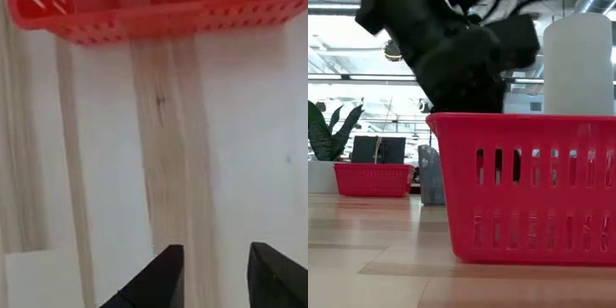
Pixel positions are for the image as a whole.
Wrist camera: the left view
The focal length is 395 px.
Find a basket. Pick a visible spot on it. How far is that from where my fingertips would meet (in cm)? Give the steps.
Where the fingertips would meet: at (216, 261), depth ≈ 10.9 cm
Basket: at (176, 6), depth ≈ 17.2 cm
Forward = object depth − fingertip depth = 17.2 − 10.9 = 6.3 cm
Right of the fingertips ≈ -1.1 cm
Down from the fingertips ≈ -10.1 cm
Distance = √(forward² + right² + down²) = √(6.3² + (-1.1)² + (-10.1)²) = 12.0 cm
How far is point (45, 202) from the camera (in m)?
0.23
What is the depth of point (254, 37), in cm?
22.7
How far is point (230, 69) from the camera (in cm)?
22.7
